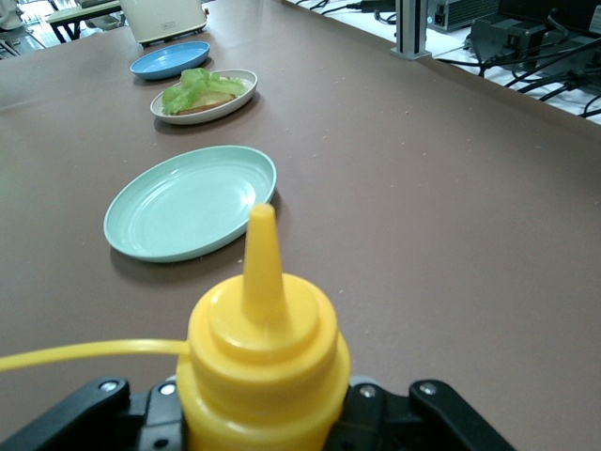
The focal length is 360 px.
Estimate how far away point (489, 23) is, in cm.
59.0
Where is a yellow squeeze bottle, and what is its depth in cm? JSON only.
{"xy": [264, 373], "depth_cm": 8.7}
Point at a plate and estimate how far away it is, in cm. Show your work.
Position in the image: (184, 209)
Endpoints: (106, 236), (275, 173)
Size in pixels = sqrt((275 - 106)^2 + (236 - 173)^2) = 180 px
True size: about 19.2 cm
Distance from the camera = focal length * true size / size in pixels = 360 * 19.2 / 180 = 38.4 cm
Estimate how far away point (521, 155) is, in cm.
39.8
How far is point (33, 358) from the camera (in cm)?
29.3
